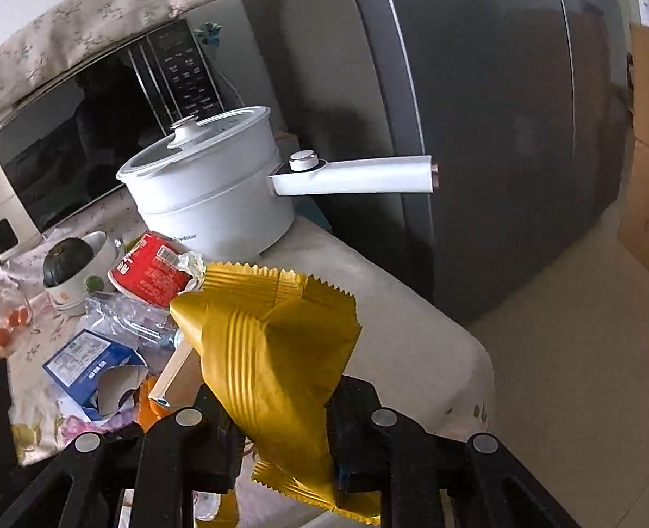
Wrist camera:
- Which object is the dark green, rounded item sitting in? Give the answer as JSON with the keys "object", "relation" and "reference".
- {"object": "dark green rounded item", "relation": "in", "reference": "white bowl"}
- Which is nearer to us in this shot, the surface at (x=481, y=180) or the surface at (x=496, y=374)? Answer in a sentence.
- The surface at (x=481, y=180) sits closer.
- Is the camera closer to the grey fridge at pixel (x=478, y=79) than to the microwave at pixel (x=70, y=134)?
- Yes
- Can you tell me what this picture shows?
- A black gripper holds a crinkled wrapper above a cluttered, cloth-covered table with kitchen items on it.
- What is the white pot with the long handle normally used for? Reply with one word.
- Cooking
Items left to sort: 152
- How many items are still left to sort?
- There are 152 items left to sort.
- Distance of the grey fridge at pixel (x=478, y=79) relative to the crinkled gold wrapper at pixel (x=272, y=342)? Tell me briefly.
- Straight line: 17.0 inches.
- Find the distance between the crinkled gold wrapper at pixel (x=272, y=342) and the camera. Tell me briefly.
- Roughly 3.0 inches.
